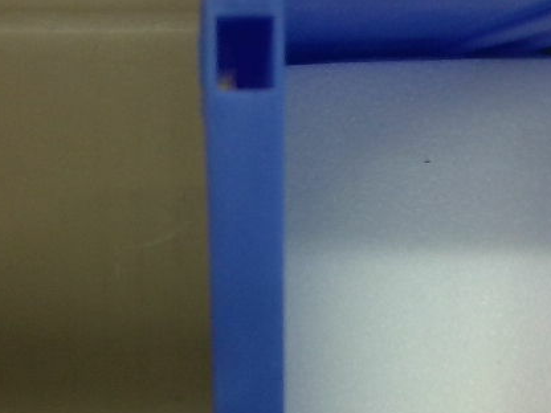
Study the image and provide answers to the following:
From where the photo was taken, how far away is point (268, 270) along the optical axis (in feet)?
0.312

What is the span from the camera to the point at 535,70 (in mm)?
288

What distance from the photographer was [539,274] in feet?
0.982

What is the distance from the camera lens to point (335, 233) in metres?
0.290

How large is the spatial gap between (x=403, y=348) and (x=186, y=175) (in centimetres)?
13.9

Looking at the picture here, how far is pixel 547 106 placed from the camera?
0.290 meters

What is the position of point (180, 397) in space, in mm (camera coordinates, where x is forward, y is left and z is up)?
(329, 52, -105)

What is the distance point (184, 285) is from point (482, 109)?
0.169 meters

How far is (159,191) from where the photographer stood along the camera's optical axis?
317 millimetres

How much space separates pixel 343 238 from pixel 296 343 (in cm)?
5.5

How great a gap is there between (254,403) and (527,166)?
23.2 centimetres

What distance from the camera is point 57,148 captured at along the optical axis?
0.312 m

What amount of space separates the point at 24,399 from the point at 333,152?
215 mm

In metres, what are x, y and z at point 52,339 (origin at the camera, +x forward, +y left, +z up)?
(0.322, 0.122, -0.073)

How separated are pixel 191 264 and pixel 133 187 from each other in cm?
5.1

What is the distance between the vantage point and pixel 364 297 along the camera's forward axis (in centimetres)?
29.5

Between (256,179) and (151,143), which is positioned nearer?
(256,179)

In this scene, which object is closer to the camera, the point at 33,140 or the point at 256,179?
the point at 256,179

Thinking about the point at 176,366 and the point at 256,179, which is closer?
the point at 256,179

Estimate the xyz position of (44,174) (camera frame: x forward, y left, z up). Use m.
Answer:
(0.313, 0.121, 0.017)

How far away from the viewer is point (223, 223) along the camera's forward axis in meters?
0.093
